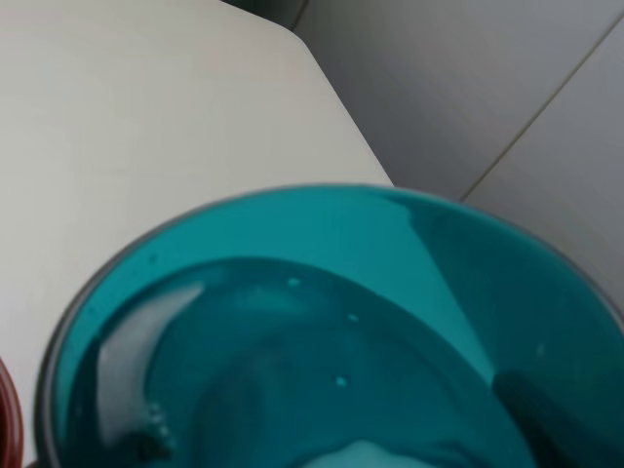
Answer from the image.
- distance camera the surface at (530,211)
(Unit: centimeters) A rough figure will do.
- The surface at (530,211) sits about 51 centimeters away.
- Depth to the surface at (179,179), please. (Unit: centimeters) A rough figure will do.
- Looks like 33 centimeters.
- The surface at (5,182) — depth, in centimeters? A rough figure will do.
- Somewhere near 26 centimeters.
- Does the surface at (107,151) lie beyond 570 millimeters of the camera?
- no
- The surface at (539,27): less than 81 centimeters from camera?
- yes
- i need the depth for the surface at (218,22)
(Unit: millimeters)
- About 518 millimeters.
